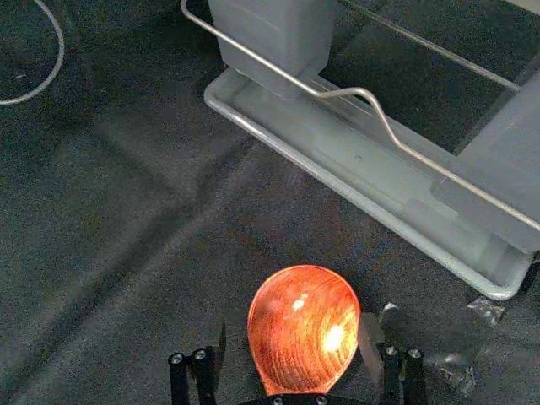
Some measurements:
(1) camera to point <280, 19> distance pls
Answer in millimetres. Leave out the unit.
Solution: 155
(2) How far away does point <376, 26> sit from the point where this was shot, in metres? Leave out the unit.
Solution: 0.282
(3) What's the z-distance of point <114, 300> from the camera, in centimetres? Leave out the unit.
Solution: 20.8
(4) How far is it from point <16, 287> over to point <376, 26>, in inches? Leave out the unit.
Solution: 13.2
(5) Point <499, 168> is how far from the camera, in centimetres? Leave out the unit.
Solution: 13.7
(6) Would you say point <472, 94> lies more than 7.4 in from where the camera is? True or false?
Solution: True.
